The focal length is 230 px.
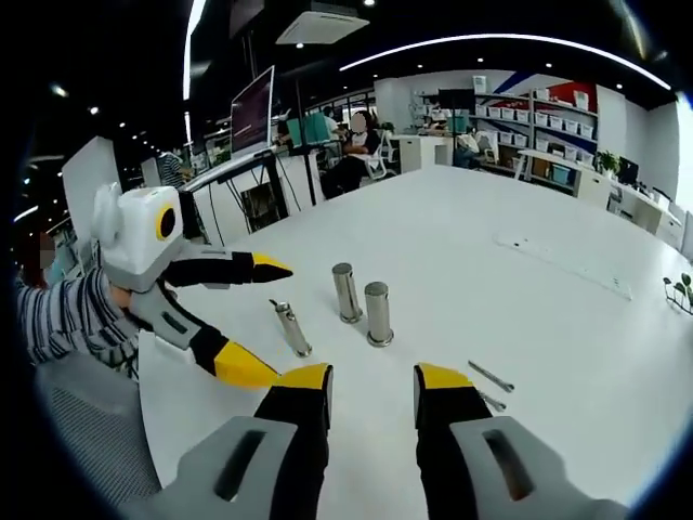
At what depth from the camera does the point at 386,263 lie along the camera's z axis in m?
0.33

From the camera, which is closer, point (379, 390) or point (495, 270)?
point (379, 390)

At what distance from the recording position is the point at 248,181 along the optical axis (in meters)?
1.72

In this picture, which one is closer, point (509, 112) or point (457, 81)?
point (509, 112)

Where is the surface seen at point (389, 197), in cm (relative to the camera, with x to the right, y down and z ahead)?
(7.4, -17.5, 58.0)

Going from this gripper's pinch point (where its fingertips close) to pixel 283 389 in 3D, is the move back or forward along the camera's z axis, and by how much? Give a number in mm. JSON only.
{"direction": "back", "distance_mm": 45}

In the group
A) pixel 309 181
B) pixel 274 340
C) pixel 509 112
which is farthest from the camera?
pixel 509 112

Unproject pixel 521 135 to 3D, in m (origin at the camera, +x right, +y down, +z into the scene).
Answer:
(3.176, -2.546, 3.158)

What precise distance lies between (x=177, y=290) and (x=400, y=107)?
5946 mm

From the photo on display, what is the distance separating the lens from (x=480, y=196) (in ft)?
1.80

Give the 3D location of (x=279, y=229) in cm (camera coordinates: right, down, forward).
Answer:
(-18.3, -8.0, 49.1)

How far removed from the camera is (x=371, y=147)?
2.23 meters

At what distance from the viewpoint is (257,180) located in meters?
1.74

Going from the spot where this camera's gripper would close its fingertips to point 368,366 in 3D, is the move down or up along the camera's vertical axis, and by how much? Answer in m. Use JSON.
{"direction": "down", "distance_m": 0.032}

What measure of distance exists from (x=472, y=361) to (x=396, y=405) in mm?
82

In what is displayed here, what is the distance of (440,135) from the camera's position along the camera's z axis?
333.5cm

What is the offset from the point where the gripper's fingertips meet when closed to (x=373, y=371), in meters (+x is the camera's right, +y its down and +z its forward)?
(0.007, 0.034, 0.066)

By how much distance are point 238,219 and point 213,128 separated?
3.72m

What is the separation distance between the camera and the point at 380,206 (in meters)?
0.54

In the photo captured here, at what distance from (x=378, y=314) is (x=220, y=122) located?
549.8cm

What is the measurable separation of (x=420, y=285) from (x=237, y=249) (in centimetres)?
37.2

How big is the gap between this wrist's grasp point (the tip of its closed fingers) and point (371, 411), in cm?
6.6

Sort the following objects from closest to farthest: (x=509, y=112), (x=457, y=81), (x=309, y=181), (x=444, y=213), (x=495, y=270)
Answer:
1. (x=495, y=270)
2. (x=444, y=213)
3. (x=309, y=181)
4. (x=509, y=112)
5. (x=457, y=81)

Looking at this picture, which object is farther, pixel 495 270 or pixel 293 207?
pixel 293 207

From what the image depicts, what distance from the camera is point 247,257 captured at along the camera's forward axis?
216 mm

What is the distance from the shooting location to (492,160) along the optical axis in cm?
334.9

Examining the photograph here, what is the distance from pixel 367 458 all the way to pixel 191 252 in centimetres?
23.1
